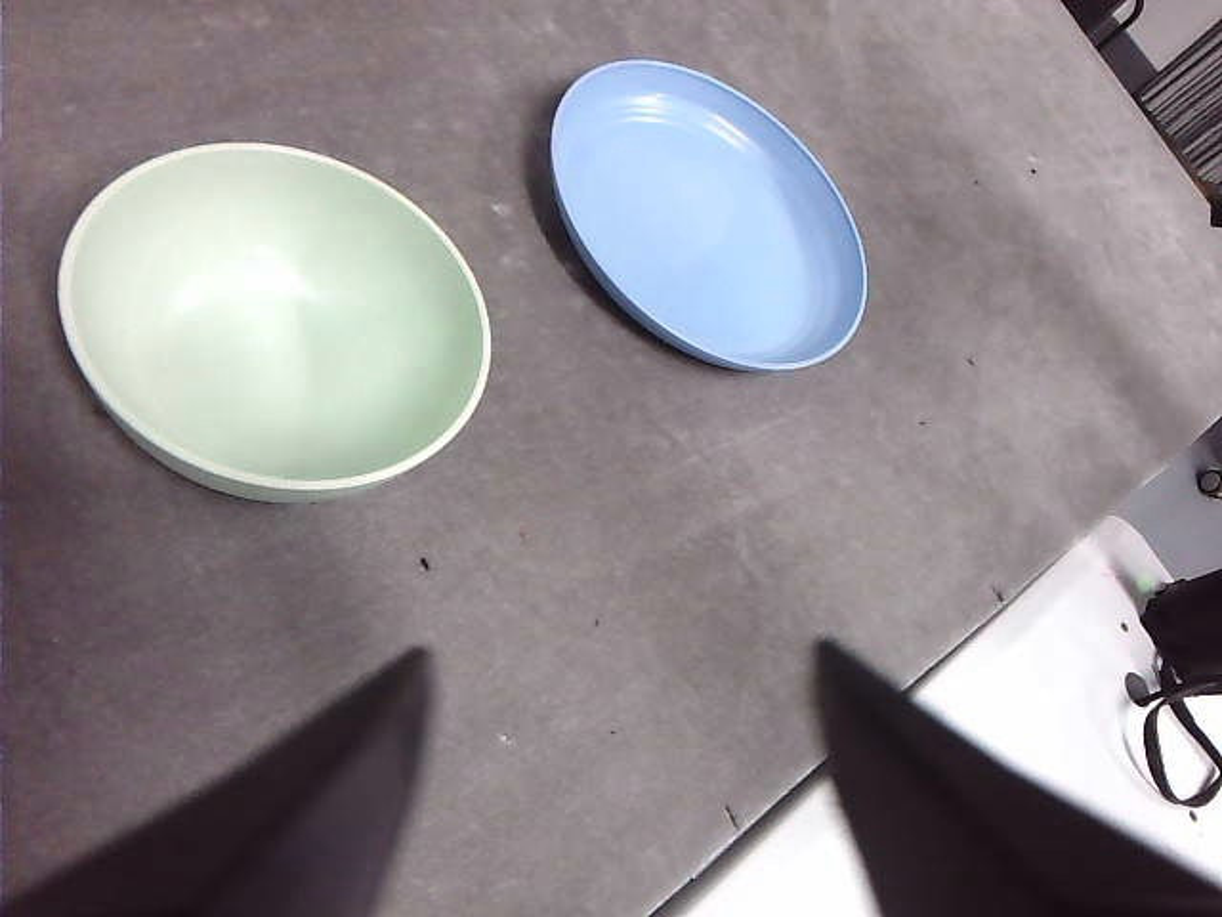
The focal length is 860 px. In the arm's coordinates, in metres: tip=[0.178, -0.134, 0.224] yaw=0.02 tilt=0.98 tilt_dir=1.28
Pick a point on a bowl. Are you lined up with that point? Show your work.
Bowl: at (273, 318)
Going straight down, the gripper lands at: (368, 858)
Gap right in the picture ~ -0.068 m
Gap up in the picture ~ 0.185 m
Picture right, in the arm's axes = (cos(yaw), sin(yaw)) = (cos(0.02), sin(0.02)) = (1.000, 0.020)
Picture up, in the arm's axes = (-sin(yaw), cos(yaw)) = (-0.020, 1.000)
Move = gap right * picture right + gap up * picture up = -0.068 * (1.000, 0.020) + 0.185 * (-0.020, 1.000) = (-0.072, 0.184) m
Goal = tip + move = (0.178, -0.134) + (-0.072, 0.184) = (0.106, 0.050) m
Distance to move = sqrt((-0.072)**2 + 0.184**2) = 0.198 m
Lined up (within 0.02 m)? 0.198 >= 0.02, so no
